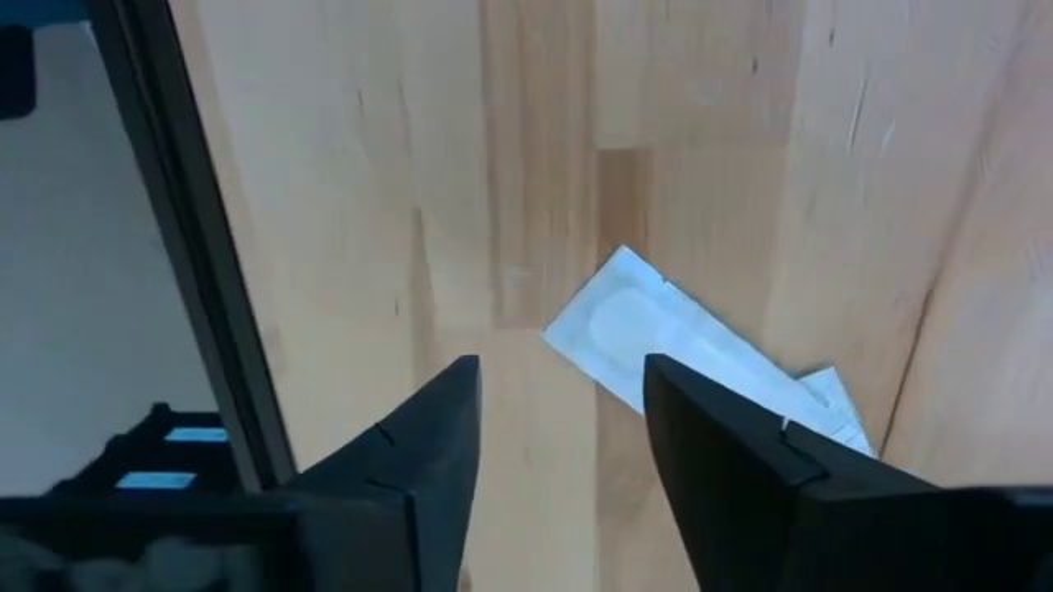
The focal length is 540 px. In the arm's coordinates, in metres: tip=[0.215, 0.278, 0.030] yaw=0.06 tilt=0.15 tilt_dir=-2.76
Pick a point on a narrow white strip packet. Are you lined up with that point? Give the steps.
Narrow white strip packet: at (660, 336)
Where the gripper would land: (583, 310)
Error right in the picture: about 0.022 m
Error up in the picture: about -0.006 m
Picture right, in the arm's axes = (cos(yaw), sin(yaw)) = (cos(0.06), sin(0.06)) = (0.998, 0.060)
Picture up, in the arm's axes = (-sin(yaw), cos(yaw)) = (-0.060, 0.998)
Move = error right * picture right + error up * picture up = 0.022 * (0.998, 0.060) + (-0.006) * (-0.060, 0.998) = (0.022, -0.005) m
New position = tip + move = (0.215, 0.278) + (0.022, -0.005) = (0.237, 0.273) m
Distance to move = sqrt(0.022^2 + (-0.005)^2) = 0.023 m
Lined up (within 0.02 m)? 0.023 >= 0.02, so no
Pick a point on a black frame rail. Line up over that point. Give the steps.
Black frame rail: at (181, 247)
Where the gripper would land: (583, 310)
Error right in the picture: about -0.107 m
Error up in the picture: about 0.014 m
Picture right, in the arm's axes = (cos(yaw), sin(yaw)) = (cos(0.06), sin(0.06)) = (0.998, 0.060)
Picture up, in the arm's axes = (-sin(yaw), cos(yaw)) = (-0.060, 0.998)
Move = error right * picture right + error up * picture up = -0.107 * (0.998, 0.060) + 0.014 * (-0.060, 0.998) = (-0.108, 0.008) m
New position = tip + move = (0.215, 0.278) + (-0.108, 0.008) = (0.107, 0.286) m
Distance to move = sqrt((-0.108)^2 + 0.008^2) = 0.108 m
Lined up already (within 0.02 m)? 0.108 >= 0.02, so no
